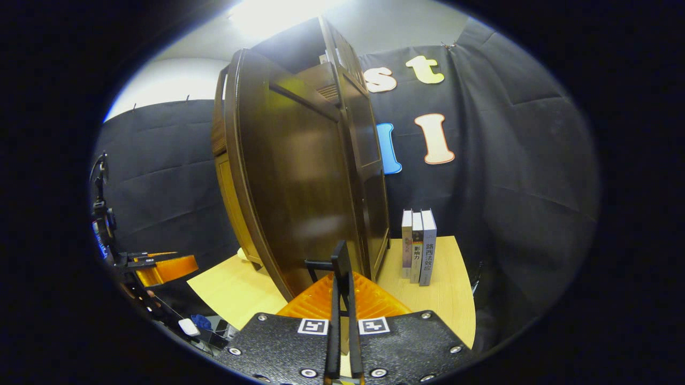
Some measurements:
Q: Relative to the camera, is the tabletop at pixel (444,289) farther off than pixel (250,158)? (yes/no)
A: Yes
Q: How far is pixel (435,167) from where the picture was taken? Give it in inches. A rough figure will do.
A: About 31 inches
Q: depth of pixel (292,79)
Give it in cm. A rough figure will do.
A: About 15 centimetres
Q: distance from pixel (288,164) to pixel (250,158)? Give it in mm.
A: About 49 millimetres
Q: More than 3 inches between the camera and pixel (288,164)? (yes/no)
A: Yes
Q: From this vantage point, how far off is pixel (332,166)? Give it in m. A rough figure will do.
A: About 0.26 metres
